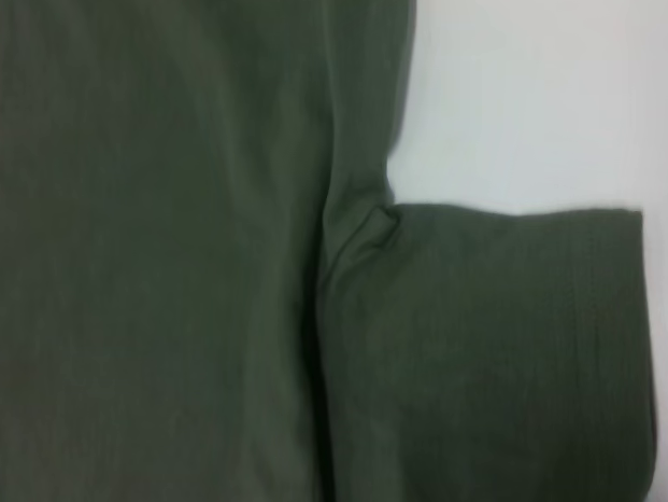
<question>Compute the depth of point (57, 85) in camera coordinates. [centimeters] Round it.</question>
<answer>Around 31 centimeters.</answer>
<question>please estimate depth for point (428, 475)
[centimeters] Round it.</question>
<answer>It's about 21 centimeters away.</answer>
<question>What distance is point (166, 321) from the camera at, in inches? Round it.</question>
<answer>That's 10 inches.</answer>
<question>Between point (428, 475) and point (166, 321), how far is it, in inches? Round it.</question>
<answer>I get 5 inches.</answer>
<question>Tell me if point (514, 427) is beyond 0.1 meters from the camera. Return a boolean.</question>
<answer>True</answer>
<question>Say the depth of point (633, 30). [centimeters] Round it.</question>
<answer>Somewhere near 20 centimeters.</answer>
